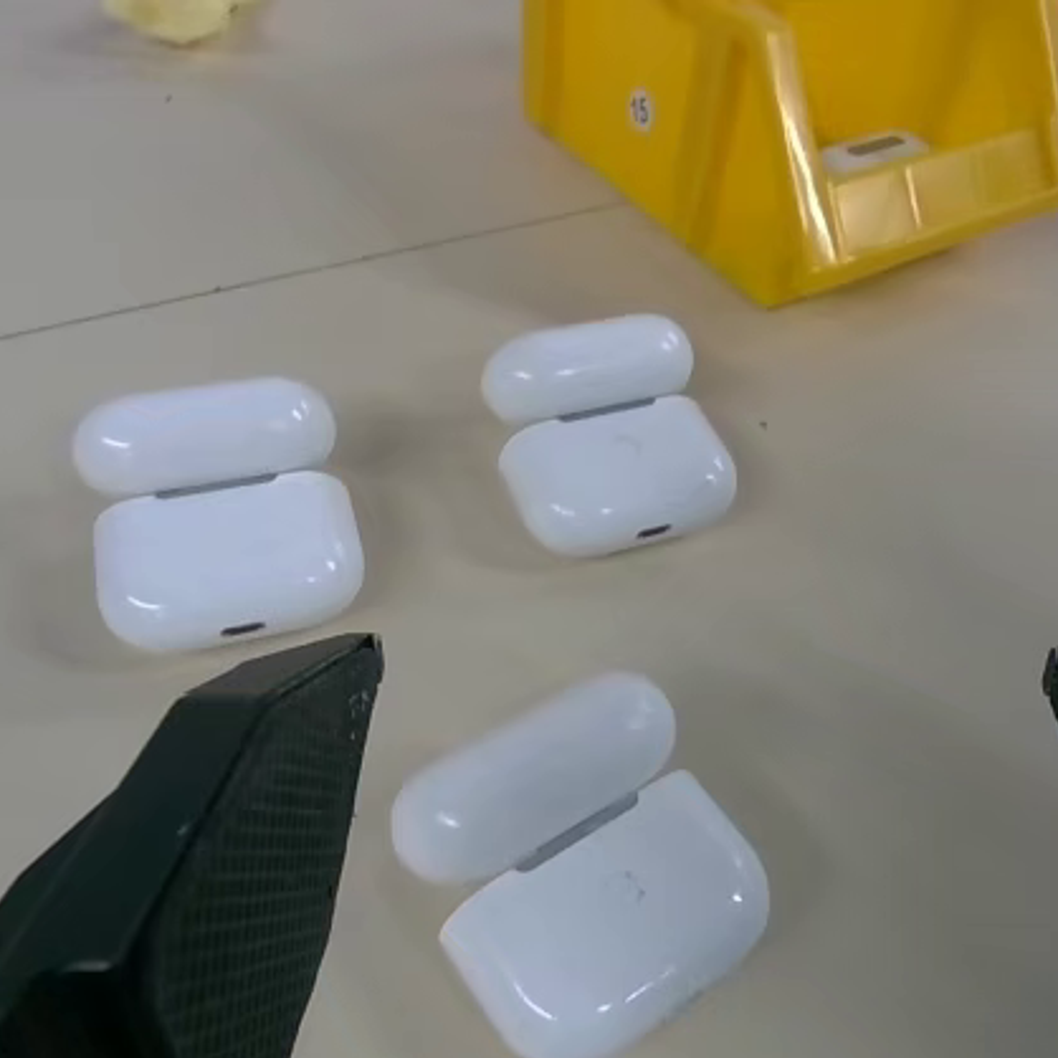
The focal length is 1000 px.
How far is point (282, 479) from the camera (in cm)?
21.2
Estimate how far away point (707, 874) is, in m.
0.170
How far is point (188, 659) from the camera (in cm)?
20.3
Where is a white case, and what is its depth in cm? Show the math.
Position in the image: (621, 466)
Edge pixels: (500, 460), (700, 412)
Span in pixels = sqrt((700 - 500)^2 + (460 - 412)^2) = 206 px
Physical span ≈ 4.9 cm
Distance from the camera = focal length * physical span / span in pixels = 1000 * 4.9 / 206 = 23.8 cm
